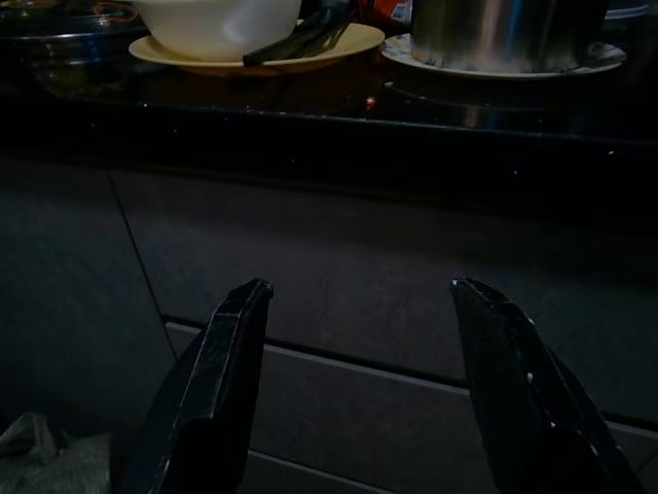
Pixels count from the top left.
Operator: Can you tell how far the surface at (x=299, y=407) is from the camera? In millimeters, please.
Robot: 465 mm.
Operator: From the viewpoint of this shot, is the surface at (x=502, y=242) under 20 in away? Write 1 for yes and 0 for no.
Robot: 1
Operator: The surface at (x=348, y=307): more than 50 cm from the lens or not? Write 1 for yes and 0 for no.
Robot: 0
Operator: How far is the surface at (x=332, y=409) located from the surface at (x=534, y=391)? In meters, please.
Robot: 0.411 m.
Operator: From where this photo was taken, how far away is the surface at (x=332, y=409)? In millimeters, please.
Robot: 449 mm.
